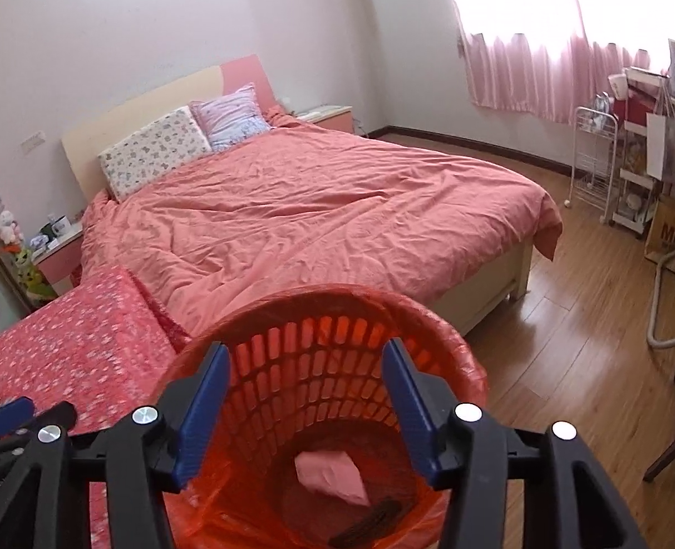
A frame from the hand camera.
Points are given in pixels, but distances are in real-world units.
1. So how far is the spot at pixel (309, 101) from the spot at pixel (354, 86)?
Roughly 45.4 centimeters.
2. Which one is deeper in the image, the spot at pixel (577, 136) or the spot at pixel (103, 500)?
I'd go with the spot at pixel (577, 136).
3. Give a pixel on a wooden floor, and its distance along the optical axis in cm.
(586, 345), 89.9 centimeters
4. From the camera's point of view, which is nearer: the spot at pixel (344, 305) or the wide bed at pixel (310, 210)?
the spot at pixel (344, 305)
